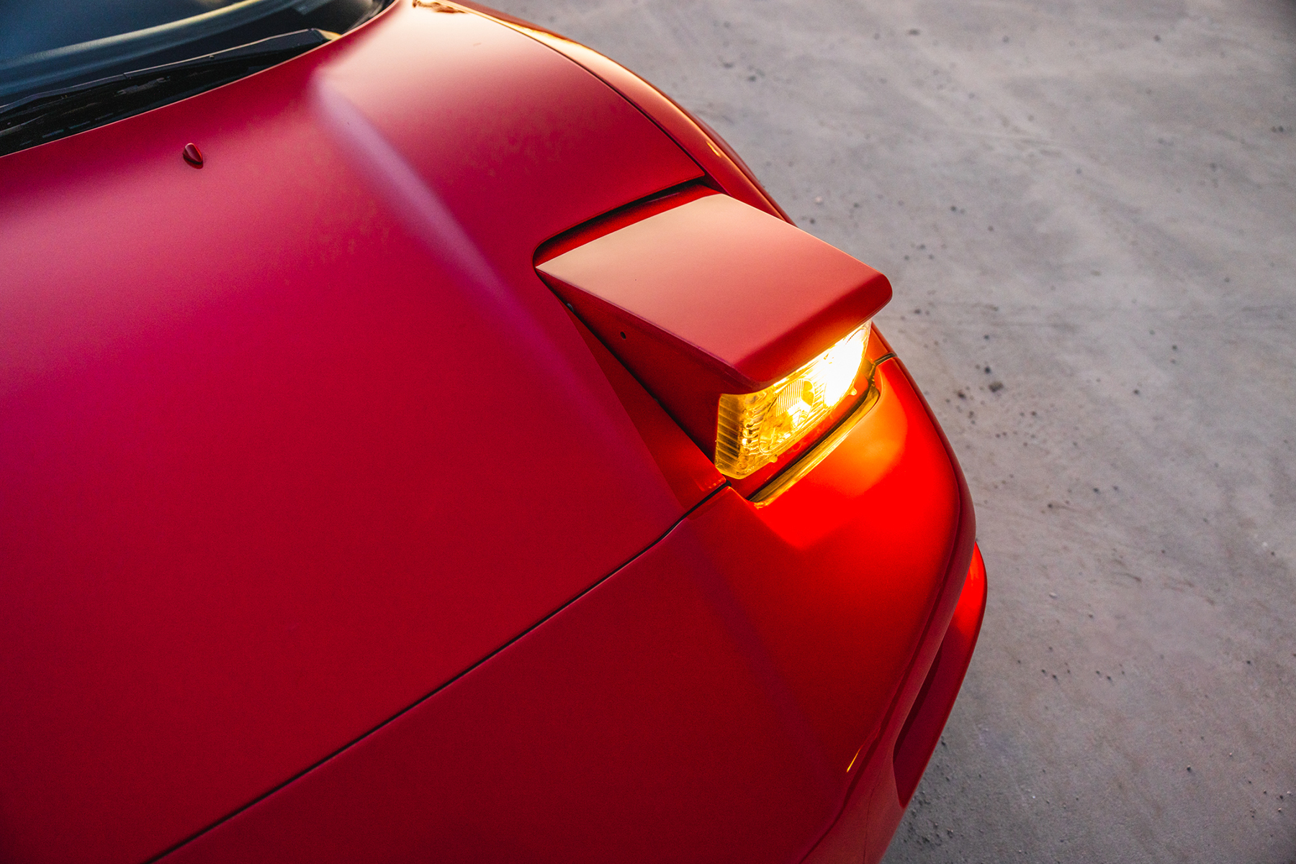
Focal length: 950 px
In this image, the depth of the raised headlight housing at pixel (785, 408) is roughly 94 cm.
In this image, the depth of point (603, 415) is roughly 91 cm.
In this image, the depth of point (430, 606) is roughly 82 cm.
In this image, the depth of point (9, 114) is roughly 105 cm.
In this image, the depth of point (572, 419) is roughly 91 cm.
